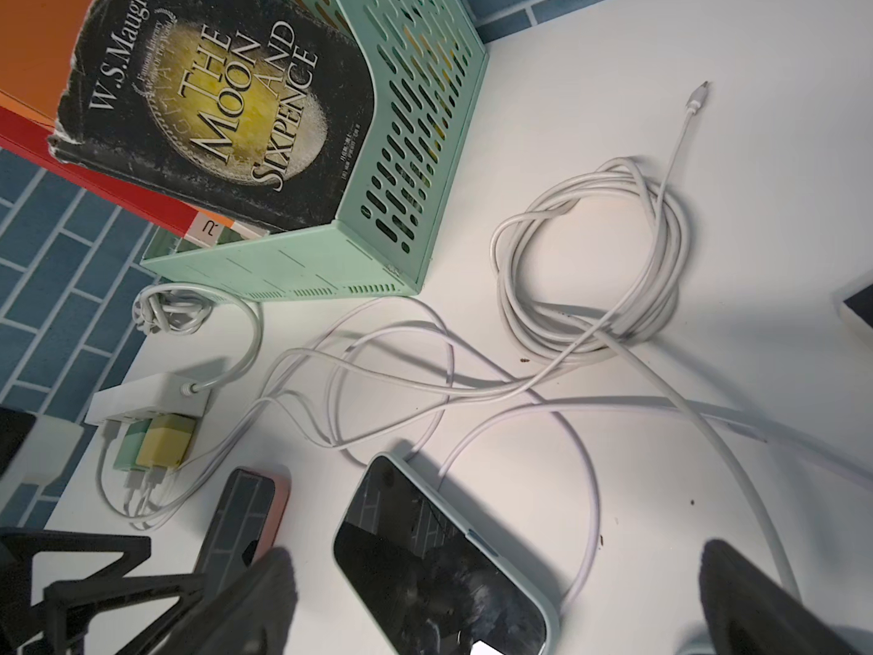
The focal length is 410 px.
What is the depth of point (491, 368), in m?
0.28
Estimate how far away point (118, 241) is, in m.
0.60
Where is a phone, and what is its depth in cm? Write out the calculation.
Position in the image: (465, 618)
Edge pixels: (388, 638), (483, 540)
Apparent size = sqrt((483 - 388)^2 + (638 - 540)^2) = 136 px
Actual size: about 7.3 cm
Depth = focal length * actual size / apparent size = 410 * 7.3 / 136 = 22.0 cm
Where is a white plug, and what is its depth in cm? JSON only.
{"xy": [137, 400], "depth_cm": 40.0}
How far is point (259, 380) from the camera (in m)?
0.40
